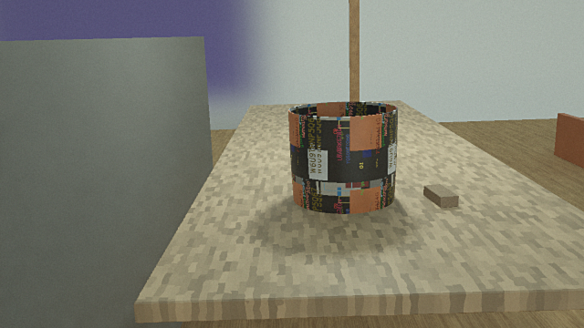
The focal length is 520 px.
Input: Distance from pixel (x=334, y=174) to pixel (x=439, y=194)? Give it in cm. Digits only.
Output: 21.1
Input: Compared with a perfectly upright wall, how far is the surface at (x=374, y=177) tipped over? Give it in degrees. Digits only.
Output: 2
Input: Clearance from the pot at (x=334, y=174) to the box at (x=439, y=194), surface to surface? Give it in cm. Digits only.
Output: 5.8
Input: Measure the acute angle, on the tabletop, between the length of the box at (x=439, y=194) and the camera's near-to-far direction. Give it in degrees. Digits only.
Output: 8
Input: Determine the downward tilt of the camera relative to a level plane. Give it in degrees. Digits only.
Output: 14
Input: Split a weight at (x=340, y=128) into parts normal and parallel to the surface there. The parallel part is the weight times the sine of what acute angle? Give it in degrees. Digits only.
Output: 90
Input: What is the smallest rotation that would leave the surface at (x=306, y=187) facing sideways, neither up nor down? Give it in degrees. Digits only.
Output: 2
